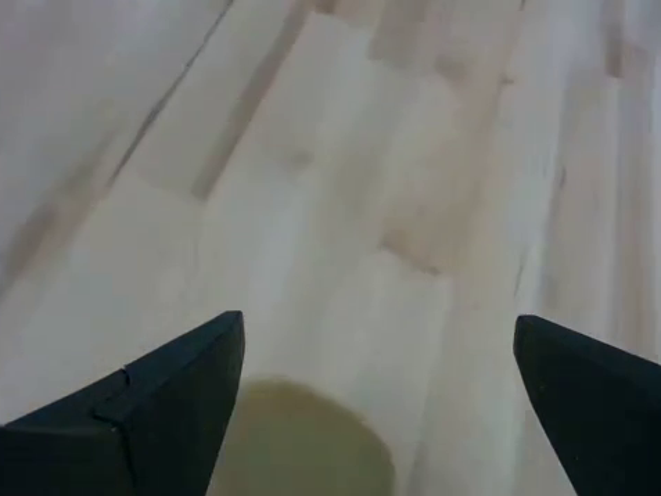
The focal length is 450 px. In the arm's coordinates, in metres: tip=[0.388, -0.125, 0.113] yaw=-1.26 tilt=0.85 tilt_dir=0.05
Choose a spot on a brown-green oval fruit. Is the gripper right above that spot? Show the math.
Brown-green oval fruit: pixel (305, 444)
Going straight down, the gripper lands at: (300, 394)
Gap right in the picture ≈ 0.003 m
Gap up in the picture ≈ -0.020 m
Picture right, in the arm's axes = (cos(yaw), sin(yaw)) = (cos(-1.26), sin(-1.26)) = (0.306, -0.952)
Picture up, in the arm's axes = (-sin(yaw), cos(yaw)) = (0.952, 0.306)
Move = gap right × picture right + gap up × picture up = 0.003 × (0.306, -0.952) + (-0.020) × (0.952, 0.306) = (-0.018, -0.009) m
New position = tip + move = (0.388, -0.125) + (-0.018, -0.009) = (0.370, -0.134) m
Distance to move = √((-0.018)² + (-0.009)²) = 0.02012 m
Lined up (within 0.02 m)? 0.02012 ≥ 0.02, so no
